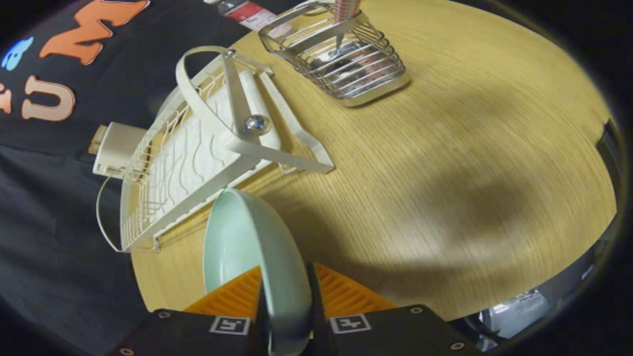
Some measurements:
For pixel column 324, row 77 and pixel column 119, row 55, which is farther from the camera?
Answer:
pixel column 119, row 55
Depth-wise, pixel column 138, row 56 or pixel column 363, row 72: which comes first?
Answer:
pixel column 363, row 72
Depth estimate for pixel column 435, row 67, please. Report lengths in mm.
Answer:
approximately 163 mm
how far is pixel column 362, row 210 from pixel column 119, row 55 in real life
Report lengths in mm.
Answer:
approximately 807 mm
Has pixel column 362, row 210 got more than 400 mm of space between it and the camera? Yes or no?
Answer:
no
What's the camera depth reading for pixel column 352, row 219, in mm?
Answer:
approximately 176 mm
